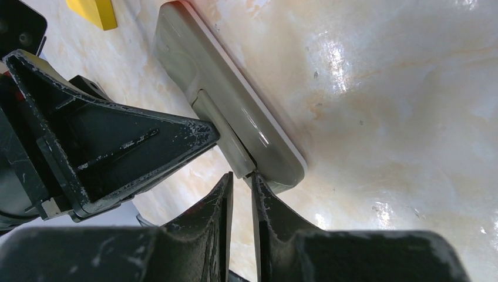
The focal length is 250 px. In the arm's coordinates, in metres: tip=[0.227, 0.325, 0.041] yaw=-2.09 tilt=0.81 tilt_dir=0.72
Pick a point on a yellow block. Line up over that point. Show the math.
Yellow block: pixel (101, 17)
Going straight down, the gripper lands at: (247, 174)
Gap right in the picture ≈ -0.183 m
Gap up in the picture ≈ 0.062 m
Picture right, in the arm's axes = (cos(yaw), sin(yaw)) = (cos(-2.09), sin(-2.09)) = (-0.496, -0.868)
Picture up, in the arm's axes = (-sin(yaw), cos(yaw)) = (0.868, -0.496)
Move = gap right × picture right + gap up × picture up = -0.183 × (-0.496, -0.868) + 0.062 × (0.868, -0.496) = (0.145, 0.128) m
New position = tip + move = (0.227, 0.325) + (0.145, 0.128) = (0.372, 0.453) m
Length of the move = √(0.145² + 0.128²) = 0.193 m
Lined up before moving (within 0.02 m)? 0.193 ≥ 0.02, so no
